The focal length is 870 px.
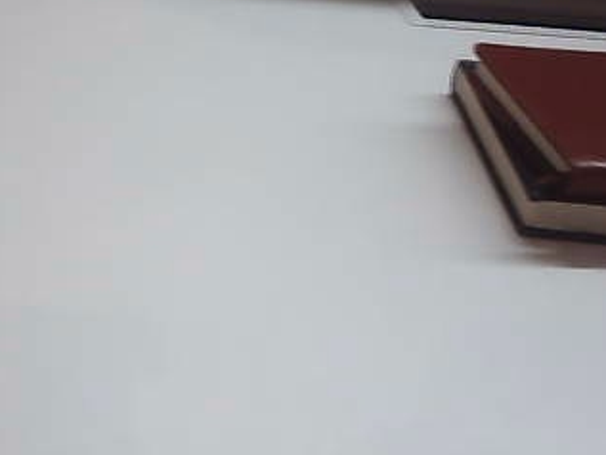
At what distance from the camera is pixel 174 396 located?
30.7 cm

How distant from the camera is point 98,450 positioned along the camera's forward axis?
0.922ft

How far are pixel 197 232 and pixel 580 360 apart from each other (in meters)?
0.172

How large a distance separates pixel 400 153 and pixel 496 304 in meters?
0.138

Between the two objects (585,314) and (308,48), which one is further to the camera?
(308,48)

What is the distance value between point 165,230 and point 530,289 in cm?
16.8

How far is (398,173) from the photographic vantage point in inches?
18.95

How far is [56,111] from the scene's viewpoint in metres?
0.482

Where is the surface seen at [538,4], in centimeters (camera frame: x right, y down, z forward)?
(20.5, -19.5, 79.3)

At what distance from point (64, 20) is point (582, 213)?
371 millimetres

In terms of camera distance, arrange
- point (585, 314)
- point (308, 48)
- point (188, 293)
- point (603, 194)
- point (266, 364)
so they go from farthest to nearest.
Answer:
point (308, 48), point (603, 194), point (585, 314), point (188, 293), point (266, 364)

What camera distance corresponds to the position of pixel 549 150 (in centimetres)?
44.0

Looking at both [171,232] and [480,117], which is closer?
[171,232]

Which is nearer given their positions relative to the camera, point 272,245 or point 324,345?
point 324,345

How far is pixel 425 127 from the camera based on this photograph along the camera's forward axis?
21.10 inches

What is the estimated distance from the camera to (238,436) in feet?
0.971

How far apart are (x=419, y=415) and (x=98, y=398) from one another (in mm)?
116

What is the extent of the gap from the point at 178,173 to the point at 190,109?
0.077 metres

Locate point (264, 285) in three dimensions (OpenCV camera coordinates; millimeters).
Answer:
(-16, 25, 373)

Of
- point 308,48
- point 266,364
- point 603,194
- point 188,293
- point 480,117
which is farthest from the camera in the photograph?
point 308,48

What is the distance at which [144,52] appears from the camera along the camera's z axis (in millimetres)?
574

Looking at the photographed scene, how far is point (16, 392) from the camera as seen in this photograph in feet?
0.970

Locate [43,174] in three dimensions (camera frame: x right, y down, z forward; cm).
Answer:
(-12.9, -2.6, 42.3)
